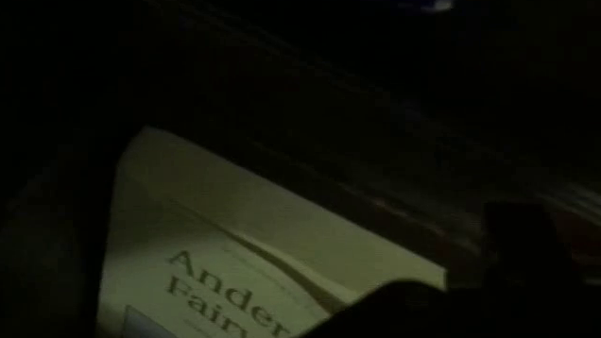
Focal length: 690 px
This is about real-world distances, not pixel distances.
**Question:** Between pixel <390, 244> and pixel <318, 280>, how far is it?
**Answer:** They're about 2.6 centimeters apart.

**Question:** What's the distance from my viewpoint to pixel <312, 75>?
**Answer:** That's 19.9 centimeters.

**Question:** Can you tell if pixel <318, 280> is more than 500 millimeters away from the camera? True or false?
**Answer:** False.

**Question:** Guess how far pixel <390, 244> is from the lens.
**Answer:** 21.7 centimeters from the camera.

